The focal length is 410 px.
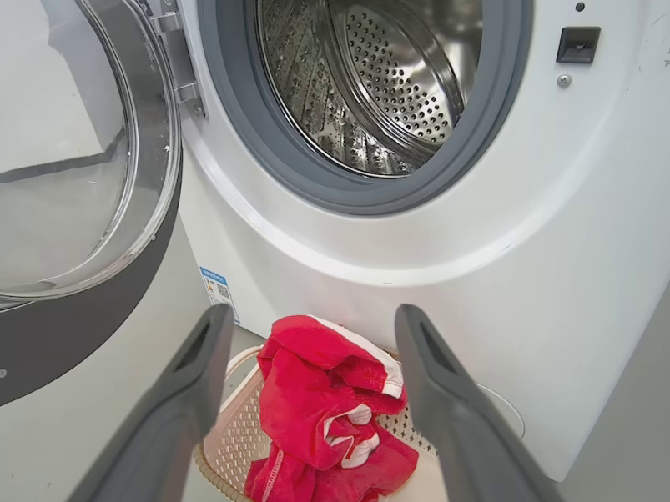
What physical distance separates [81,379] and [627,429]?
0.797 metres

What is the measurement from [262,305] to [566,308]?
1.356 ft

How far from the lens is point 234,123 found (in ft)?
1.572

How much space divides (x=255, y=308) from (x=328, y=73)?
0.390 m

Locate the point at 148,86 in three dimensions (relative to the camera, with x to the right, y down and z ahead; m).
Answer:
(-0.207, -0.183, 0.437)

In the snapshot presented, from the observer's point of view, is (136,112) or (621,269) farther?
(136,112)

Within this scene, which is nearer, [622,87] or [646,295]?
[622,87]

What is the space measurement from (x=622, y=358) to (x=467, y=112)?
233 millimetres

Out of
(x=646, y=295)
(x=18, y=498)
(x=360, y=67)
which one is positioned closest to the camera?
(x=646, y=295)

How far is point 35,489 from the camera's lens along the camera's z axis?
507mm

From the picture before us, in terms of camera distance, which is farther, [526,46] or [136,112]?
[136,112]

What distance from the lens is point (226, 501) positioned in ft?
1.596

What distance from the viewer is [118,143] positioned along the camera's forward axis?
1.412 ft

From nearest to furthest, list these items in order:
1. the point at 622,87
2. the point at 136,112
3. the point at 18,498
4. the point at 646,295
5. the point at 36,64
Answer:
the point at 622,87
the point at 646,295
the point at 36,64
the point at 136,112
the point at 18,498

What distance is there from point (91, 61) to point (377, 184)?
1.042 ft

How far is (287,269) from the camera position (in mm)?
542

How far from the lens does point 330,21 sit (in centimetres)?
63.8

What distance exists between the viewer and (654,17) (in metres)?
0.231

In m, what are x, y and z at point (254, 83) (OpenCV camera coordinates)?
(-0.097, -0.200, 0.482)

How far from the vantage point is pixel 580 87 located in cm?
28.1

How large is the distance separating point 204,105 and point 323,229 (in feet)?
0.689

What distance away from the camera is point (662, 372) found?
0.597 m

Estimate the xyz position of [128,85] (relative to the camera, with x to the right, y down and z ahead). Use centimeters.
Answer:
(-22.3, -17.9, 42.1)
